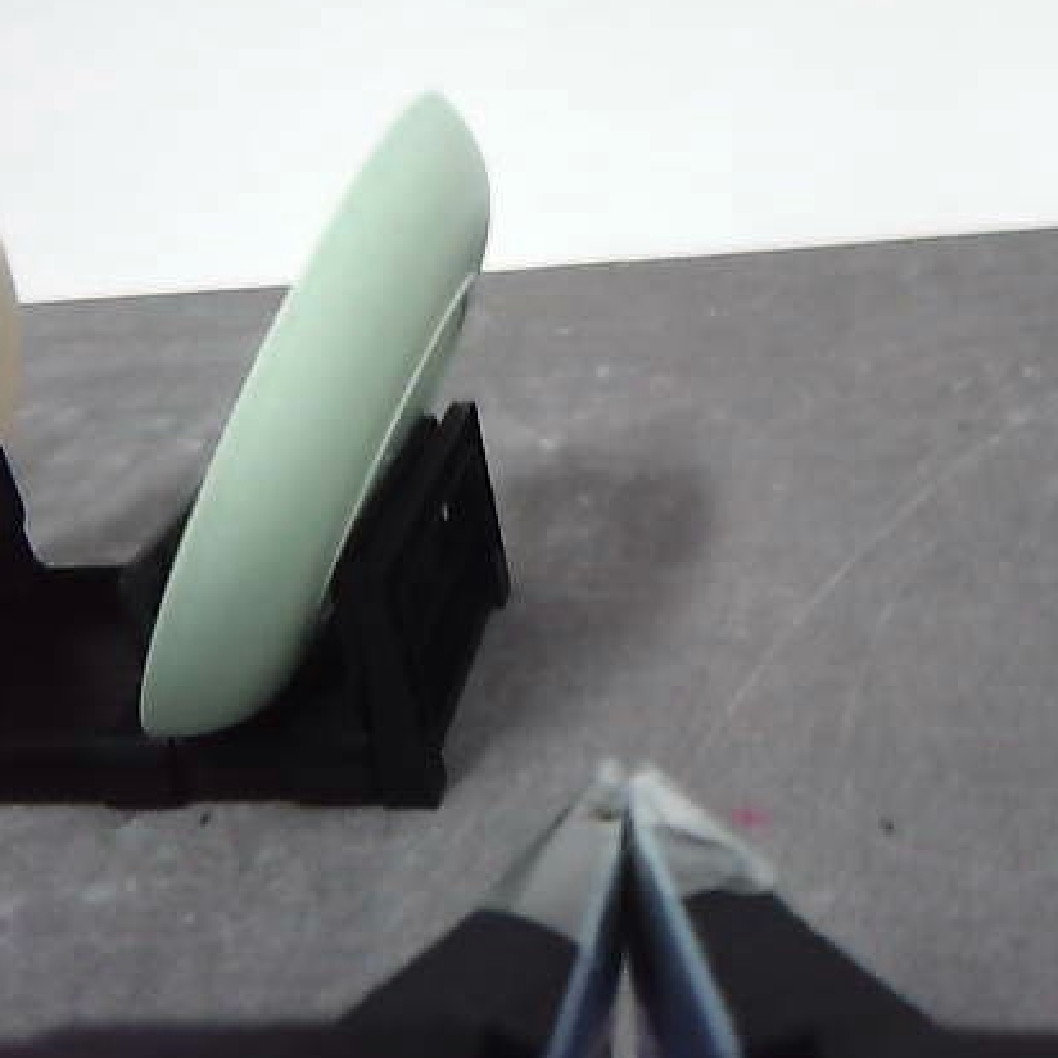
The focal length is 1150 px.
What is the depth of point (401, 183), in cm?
26.9
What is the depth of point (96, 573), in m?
0.440
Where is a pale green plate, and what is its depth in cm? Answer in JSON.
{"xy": [360, 340], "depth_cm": 25.6}
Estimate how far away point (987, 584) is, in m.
0.403
